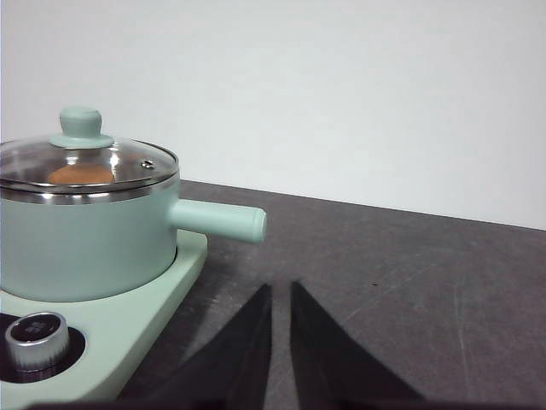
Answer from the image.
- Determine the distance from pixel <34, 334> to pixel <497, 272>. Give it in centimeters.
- 53.8 centimeters
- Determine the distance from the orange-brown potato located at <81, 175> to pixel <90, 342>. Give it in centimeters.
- 11.6 centimeters
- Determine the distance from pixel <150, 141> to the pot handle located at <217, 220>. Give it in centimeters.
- 50.8 centimeters
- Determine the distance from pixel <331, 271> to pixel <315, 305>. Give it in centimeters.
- 39.3 centimeters
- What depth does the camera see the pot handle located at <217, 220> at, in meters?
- 0.324 meters
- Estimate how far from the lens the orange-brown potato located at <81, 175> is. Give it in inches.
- 10.9 inches
